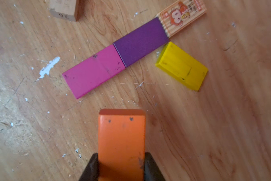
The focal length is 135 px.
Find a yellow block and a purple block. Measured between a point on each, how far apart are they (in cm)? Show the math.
Yellow block: at (182, 66), depth: about 16.2 cm
Purple block: at (140, 44), depth: about 15.2 cm
Difference across the image: about 5.6 cm
Depth difference = 16.2 - 15.2 = 1.0 cm
Total distance = sqrt(difference across the image^2 + depth difference^2) = sqrt(5.6^2 + 1.0^2) = 5.7 cm
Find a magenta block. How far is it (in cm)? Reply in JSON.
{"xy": [94, 72], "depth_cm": 14.2}
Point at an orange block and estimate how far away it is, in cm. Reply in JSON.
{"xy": [121, 133], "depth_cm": 8.0}
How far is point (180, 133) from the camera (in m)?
0.18
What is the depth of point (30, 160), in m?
0.15
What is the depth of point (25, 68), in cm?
14.4
